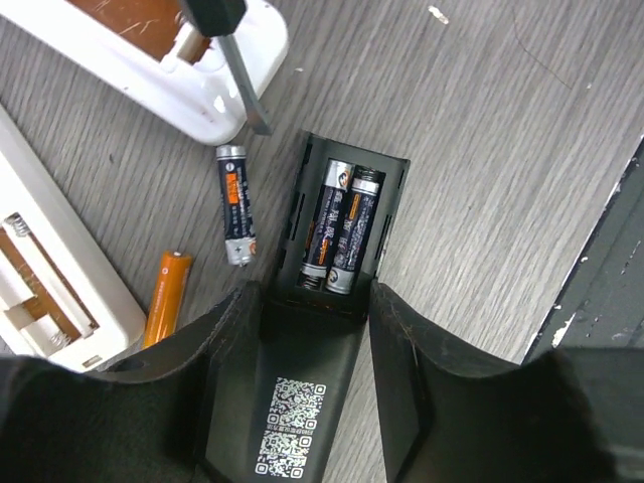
Input: How far into the scene is the orange battery at (166,299), counting from the camera? Roughly is fine.
Output: 14 cm
Input: I'd like the distance from the camera to the loose dark battery at (233,204). Roughly is fine.
Output: 14 cm
Input: Where along the depth axis is the black remote control at (302,403), counting from the camera? Roughly is fine.
Output: 15 cm
Input: What is the distance between the camera and the surface at (180,336)? Roughly is fine.
Output: 9 cm
Input: i need the depth for the surface at (289,149)
Roughly is fine.
Output: 15 cm
Input: From the camera's point of view, is the surface at (549,143) more than 30 cm away? Write 1 for yes and 0 for no.
Output: 0
Input: How far into the scene is the surface at (475,197), counting from the camera? Roughly is fine.
Output: 15 cm
Input: What is the distance between the camera and the surface at (607,20)? Roughly is fine.
Output: 15 cm
